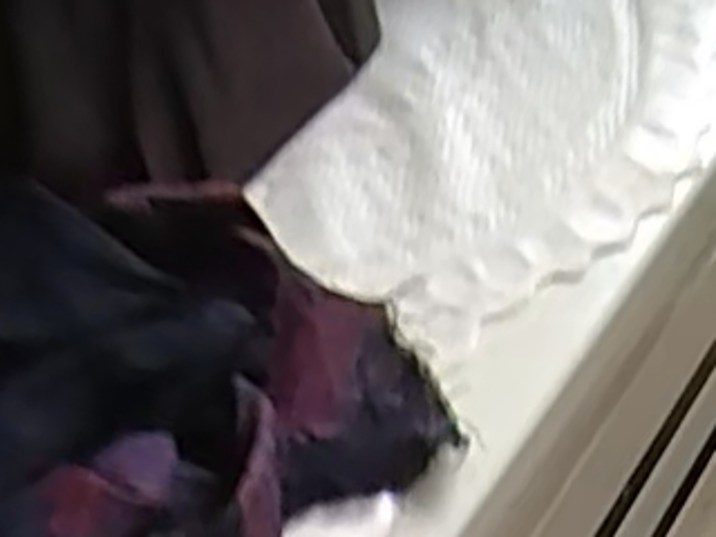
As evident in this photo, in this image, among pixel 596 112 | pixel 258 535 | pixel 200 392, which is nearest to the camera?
pixel 258 535

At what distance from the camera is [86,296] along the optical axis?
0.214 m

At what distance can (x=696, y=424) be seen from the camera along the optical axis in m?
0.476

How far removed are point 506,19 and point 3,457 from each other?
0.146 metres

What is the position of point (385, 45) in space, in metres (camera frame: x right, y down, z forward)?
(0.006, -0.045, 0.288)

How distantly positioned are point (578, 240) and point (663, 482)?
243mm

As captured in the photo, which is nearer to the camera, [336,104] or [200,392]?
[200,392]

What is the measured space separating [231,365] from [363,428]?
0.023 metres

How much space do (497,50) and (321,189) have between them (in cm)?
5.3

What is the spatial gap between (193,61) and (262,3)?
0.018 m

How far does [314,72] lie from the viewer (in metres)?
0.270

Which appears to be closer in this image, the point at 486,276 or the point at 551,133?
the point at 486,276

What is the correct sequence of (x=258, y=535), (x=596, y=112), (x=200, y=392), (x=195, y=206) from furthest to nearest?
1. (x=596, y=112)
2. (x=195, y=206)
3. (x=200, y=392)
4. (x=258, y=535)

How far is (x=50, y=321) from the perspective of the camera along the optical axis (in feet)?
0.694

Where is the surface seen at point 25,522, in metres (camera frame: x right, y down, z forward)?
(-0.043, 0.033, 0.190)

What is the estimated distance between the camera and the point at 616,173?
0.839 ft

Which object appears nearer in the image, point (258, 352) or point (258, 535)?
point (258, 535)

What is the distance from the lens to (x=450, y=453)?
0.689 ft

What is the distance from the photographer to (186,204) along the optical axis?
236 millimetres

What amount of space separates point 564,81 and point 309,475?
104 mm

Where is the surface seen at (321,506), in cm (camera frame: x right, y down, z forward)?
(-0.5, 3.5, 20.9)

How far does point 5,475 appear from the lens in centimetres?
19.6

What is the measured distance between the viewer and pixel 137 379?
20.6cm
